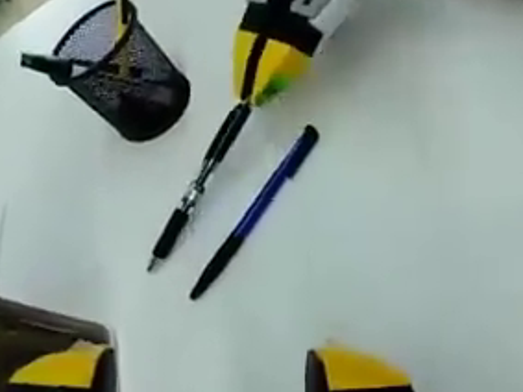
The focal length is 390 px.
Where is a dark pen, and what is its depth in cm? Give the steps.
Position in the image: (304, 145)
Edge pixels: (192, 299), (315, 130)
Size in the image = √((315 - 192)² + (299 - 130)²) = 209 px
Actual size ≈ 14.3 cm
Distance from the camera = focal length × actual size / size in the image = 390 × 14.3 / 209 = 26.7 cm
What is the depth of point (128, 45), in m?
0.277
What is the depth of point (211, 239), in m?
0.270
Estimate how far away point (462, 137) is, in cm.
21.6
